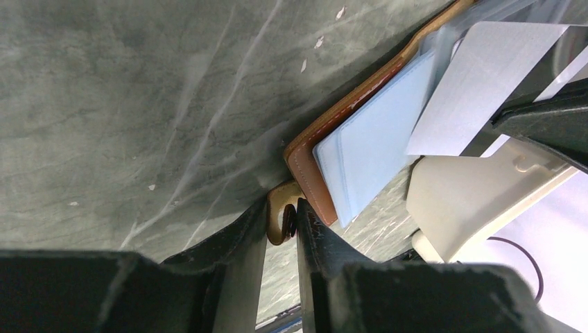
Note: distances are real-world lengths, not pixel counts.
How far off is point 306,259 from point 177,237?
8.0 cm

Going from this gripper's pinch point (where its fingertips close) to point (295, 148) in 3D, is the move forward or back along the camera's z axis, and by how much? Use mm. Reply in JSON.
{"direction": "back", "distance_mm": 36}

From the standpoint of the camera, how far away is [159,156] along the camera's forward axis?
97 mm

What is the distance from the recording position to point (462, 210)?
0.195 meters

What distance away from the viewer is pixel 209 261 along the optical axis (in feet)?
0.234

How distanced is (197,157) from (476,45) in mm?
118

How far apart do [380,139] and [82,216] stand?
0.122 m

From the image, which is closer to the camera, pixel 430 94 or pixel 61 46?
pixel 61 46

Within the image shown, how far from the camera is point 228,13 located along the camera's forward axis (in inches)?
3.00

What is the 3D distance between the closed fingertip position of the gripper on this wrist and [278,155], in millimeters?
30

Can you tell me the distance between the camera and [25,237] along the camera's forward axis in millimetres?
93

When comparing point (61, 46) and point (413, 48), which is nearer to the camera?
point (61, 46)

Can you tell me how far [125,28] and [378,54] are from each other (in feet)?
0.287

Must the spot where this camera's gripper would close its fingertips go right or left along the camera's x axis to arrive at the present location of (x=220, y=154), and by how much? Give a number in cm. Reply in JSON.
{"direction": "left", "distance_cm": 2.1}

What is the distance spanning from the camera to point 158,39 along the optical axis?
72mm

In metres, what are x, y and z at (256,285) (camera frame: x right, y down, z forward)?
(-0.015, 0.047, 0.120)

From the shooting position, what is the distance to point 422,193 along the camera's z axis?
0.738 ft

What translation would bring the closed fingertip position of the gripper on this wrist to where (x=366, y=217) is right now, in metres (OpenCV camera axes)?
(0.068, 0.024, 0.105)

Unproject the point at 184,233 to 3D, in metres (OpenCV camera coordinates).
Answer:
(-0.049, 0.029, 0.135)

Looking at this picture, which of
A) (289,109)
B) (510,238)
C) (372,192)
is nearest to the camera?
(289,109)

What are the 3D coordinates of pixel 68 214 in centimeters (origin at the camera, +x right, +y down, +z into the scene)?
(-7.2, 1.5, 9.5)

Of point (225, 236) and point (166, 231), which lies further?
point (166, 231)

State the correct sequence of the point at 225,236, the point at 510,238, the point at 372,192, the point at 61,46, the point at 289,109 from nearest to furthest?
the point at 61,46 < the point at 225,236 < the point at 289,109 < the point at 372,192 < the point at 510,238

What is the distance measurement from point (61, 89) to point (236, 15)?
0.150 feet

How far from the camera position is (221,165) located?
11.6 cm

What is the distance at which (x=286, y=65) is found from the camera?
3.84 inches

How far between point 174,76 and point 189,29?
0.044 ft
